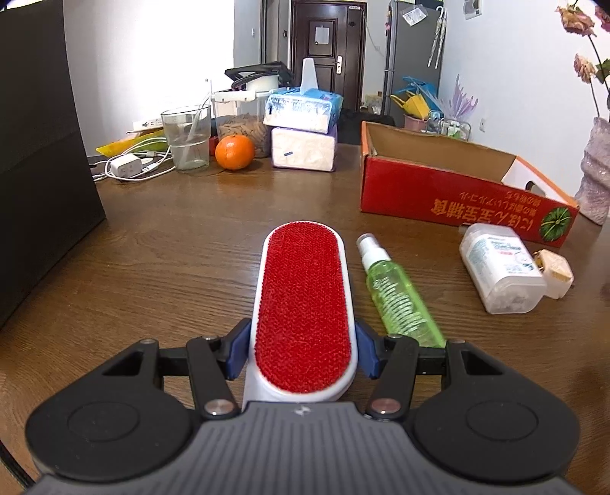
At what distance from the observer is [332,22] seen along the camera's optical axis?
325.6 cm

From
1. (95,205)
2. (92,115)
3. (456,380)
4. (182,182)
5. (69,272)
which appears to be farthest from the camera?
(92,115)

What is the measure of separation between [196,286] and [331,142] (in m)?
0.294

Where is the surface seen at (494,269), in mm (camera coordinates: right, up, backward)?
(157, -12, -197)

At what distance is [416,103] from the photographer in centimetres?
211.2

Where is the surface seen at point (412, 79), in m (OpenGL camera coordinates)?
(0.977, 1.579, -2.087)

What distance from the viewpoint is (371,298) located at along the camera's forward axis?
22.2cm

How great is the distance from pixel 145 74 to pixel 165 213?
2.976 metres

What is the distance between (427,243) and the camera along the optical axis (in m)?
0.285

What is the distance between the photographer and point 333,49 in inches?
139.45

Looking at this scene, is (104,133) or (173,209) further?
(104,133)

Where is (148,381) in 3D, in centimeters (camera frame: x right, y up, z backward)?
(-4.4, -3.6, -6.6)

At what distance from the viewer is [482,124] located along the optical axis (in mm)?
1450

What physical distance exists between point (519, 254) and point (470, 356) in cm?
18.7

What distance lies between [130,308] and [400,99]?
9.129 feet

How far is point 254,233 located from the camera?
0.291 m

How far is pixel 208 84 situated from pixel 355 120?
158.6 centimetres

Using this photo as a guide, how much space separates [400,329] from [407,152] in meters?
0.408

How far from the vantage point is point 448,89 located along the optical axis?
202.7 cm

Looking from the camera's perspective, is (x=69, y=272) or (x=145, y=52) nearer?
(x=69, y=272)

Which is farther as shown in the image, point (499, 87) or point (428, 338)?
point (499, 87)

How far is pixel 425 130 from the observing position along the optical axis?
205.9cm

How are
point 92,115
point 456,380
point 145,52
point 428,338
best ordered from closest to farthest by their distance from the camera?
point 456,380
point 428,338
point 145,52
point 92,115
